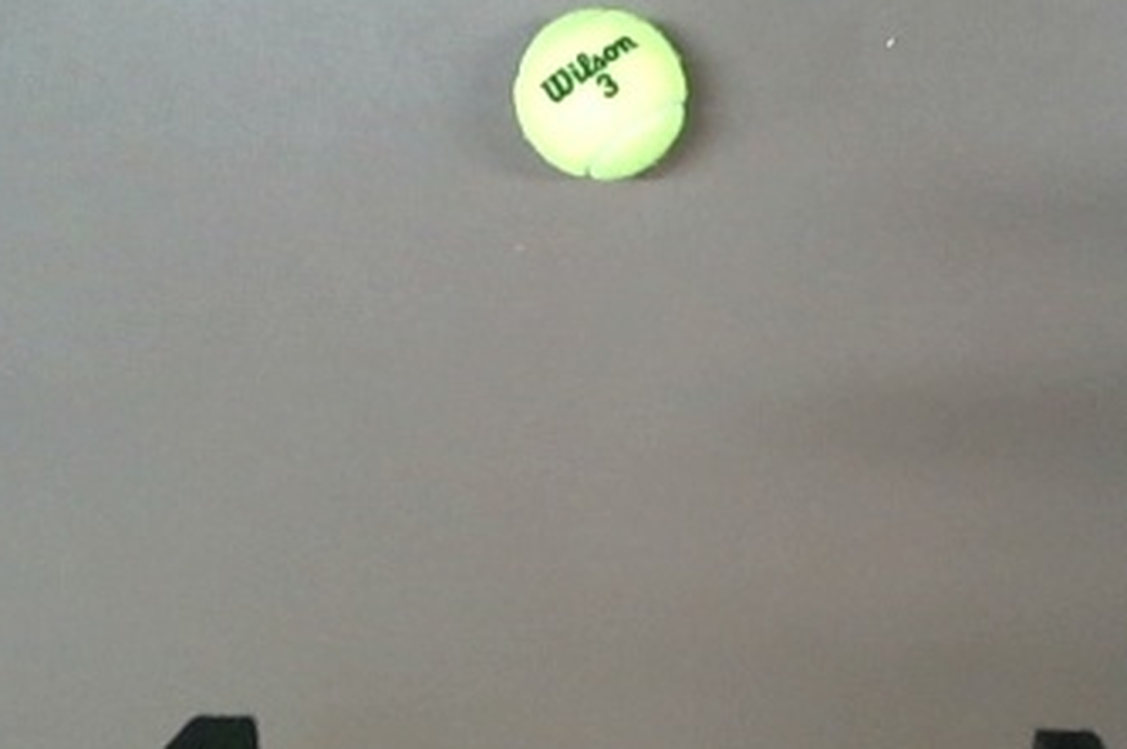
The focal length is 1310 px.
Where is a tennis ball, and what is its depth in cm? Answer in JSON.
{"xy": [602, 89], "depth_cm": 50.0}
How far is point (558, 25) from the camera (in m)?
0.514
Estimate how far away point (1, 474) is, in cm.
59.5
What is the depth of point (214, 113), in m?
0.565
